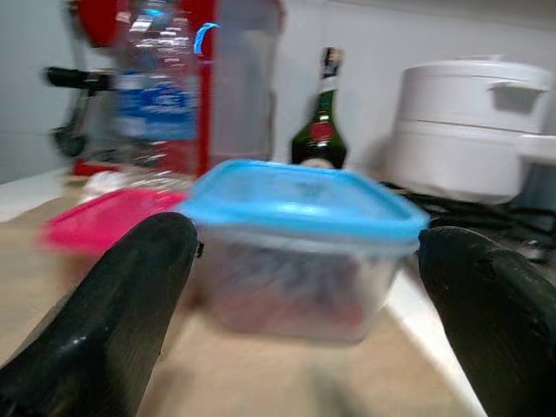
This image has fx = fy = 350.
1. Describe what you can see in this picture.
A slightly blurry view of a kitchen counter shows plastic food containers with blue and pink lids between two black gripper fingers, with a water bottle, a dark green bottle and white cookware behind them.
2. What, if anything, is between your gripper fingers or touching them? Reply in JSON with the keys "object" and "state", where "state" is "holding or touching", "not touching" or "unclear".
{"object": "clear plastic container with a lid", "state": "unclear"}
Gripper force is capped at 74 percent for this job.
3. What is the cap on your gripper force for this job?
My gripper force is capped at 74 percent.
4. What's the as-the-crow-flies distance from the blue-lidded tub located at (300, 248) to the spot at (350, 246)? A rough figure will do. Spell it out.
Twenty-four millimetres.
